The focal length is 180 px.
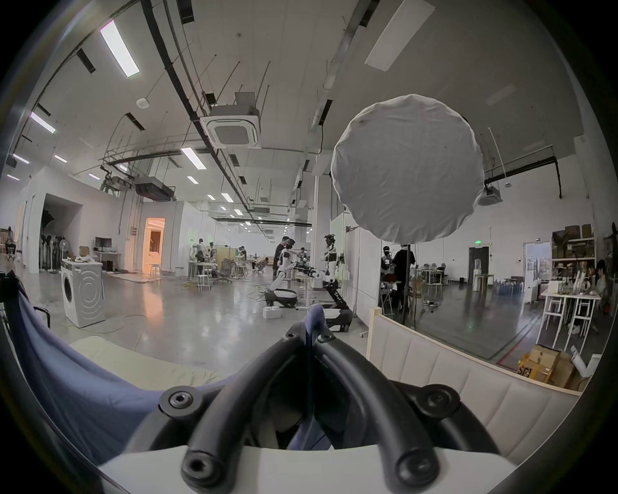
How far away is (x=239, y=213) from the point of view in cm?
726.3

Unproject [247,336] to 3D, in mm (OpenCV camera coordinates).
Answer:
(-872, 1267, 2298)

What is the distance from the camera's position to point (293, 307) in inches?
151.26

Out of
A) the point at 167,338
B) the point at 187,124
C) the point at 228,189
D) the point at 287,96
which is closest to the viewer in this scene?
the point at 167,338

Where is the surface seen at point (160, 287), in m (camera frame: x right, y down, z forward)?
(-4.314, 1.168, 4.082)

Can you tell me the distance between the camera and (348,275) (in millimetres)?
3764

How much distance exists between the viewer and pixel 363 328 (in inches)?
104.86

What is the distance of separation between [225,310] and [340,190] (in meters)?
3.38

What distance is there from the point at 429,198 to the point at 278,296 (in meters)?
3.48

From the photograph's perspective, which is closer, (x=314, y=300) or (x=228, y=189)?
(x=314, y=300)

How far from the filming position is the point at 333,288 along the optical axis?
2.74 metres

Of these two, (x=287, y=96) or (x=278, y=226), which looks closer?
(x=287, y=96)

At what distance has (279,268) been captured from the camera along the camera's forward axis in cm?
393.4

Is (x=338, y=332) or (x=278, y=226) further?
(x=278, y=226)

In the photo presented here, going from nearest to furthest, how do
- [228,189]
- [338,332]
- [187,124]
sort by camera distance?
[338,332]
[187,124]
[228,189]

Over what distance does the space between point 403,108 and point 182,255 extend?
7.36 m

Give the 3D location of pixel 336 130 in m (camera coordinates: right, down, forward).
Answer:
(0.816, -3.542, 4.776)

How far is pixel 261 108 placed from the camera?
400.5cm

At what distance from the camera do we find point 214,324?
8.389 feet

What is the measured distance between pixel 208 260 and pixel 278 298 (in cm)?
337.0

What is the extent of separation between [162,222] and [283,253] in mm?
5514

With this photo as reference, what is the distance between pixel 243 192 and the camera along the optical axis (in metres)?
7.71

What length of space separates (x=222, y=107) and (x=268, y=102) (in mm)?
2203
